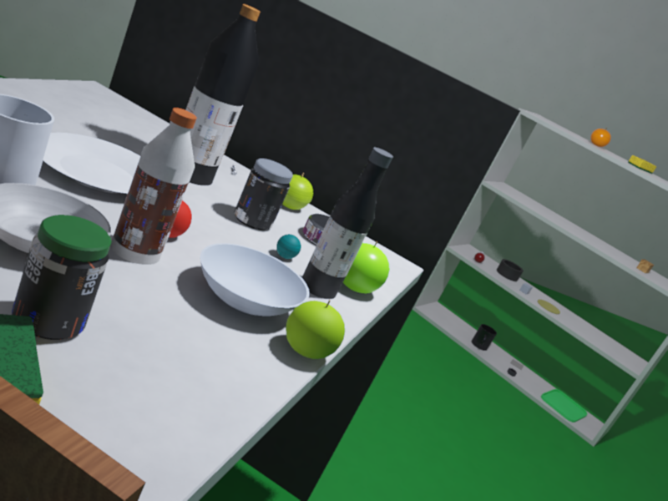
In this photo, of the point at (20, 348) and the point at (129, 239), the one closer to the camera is the point at (20, 348).
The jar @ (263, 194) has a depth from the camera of 1106 millimeters.
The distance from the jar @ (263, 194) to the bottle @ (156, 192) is 292 millimeters.
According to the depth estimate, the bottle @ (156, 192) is 833 millimeters from the camera.
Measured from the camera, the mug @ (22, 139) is 829 millimeters away.
